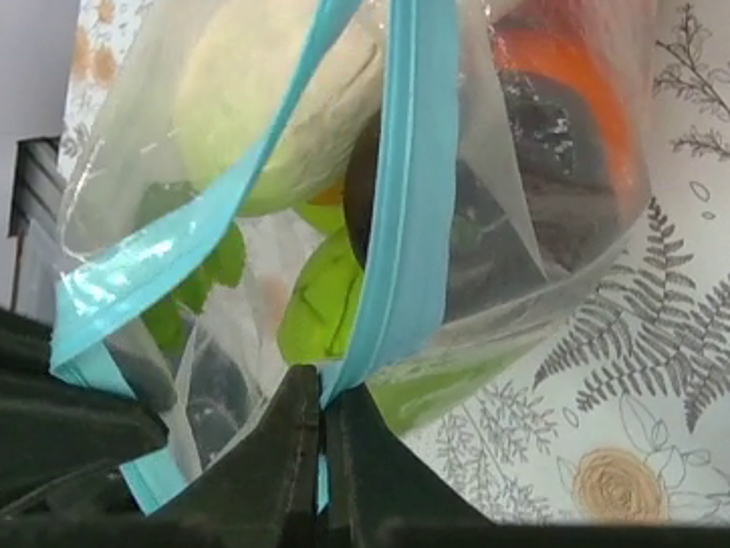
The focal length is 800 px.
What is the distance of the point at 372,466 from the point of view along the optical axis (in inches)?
3.67

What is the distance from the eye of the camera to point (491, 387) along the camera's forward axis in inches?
14.29

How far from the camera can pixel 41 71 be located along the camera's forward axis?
59.8 cm

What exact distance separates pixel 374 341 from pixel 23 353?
0.302 feet

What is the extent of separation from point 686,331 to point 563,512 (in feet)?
0.338

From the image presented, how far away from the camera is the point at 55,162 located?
24.32 inches

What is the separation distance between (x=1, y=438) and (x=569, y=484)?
0.251m

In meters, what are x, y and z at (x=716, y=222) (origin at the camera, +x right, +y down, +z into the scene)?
(0.124, -0.018, 0.283)

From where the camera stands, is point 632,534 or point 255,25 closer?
point 632,534

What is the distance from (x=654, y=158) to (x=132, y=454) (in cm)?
21.4

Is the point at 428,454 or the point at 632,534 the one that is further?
the point at 428,454

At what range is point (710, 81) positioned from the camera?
276mm

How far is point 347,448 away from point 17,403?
95 mm

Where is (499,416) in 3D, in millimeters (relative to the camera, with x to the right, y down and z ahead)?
(61, 65, 363)

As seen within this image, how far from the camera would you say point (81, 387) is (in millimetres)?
181

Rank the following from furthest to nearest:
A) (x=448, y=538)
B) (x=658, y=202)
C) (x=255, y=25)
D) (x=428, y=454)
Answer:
(x=428, y=454) > (x=658, y=202) > (x=255, y=25) > (x=448, y=538)

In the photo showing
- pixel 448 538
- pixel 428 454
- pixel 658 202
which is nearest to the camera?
pixel 448 538

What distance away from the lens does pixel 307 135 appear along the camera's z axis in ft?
0.654

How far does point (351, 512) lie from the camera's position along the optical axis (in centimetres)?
7.9

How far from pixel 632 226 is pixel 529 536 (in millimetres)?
284

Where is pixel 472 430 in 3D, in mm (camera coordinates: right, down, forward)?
(51, 74, 375)

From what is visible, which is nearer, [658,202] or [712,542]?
[712,542]

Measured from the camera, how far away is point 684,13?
278 mm
